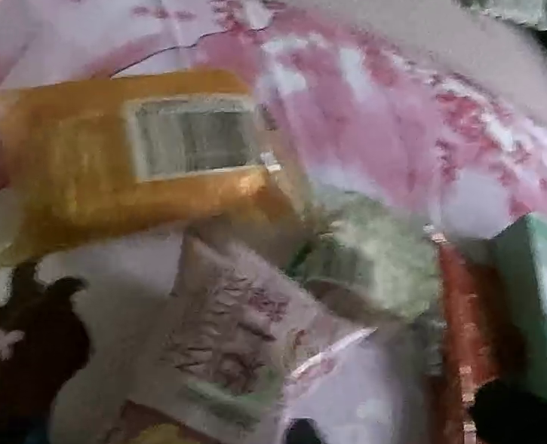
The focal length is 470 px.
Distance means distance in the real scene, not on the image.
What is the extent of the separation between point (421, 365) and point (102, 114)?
0.479ft

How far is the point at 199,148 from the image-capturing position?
12.7 centimetres

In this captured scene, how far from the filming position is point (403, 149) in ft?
0.787

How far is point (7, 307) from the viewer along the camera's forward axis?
120 millimetres

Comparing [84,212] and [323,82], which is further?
[323,82]

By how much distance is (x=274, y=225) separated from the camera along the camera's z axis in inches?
6.40

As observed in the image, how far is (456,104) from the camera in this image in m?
0.300

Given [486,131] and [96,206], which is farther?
[486,131]

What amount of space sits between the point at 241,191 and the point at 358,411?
0.277 feet

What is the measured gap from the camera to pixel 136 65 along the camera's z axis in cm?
19.4

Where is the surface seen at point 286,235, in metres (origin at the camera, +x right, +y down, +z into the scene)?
(0.004, 0.005, 0.162)

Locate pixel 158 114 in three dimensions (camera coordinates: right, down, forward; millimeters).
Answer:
(-30, -30, 122)

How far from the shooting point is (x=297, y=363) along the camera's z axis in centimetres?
11.3

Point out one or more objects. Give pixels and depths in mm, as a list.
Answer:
- orange bag (141, 152): 119 mm
- pale pink snack packet (194, 393): 99 mm

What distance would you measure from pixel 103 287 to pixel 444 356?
129 mm

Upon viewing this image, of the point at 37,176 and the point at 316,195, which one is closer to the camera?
the point at 37,176

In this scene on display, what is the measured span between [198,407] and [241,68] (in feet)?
0.561

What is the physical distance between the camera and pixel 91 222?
0.124 metres
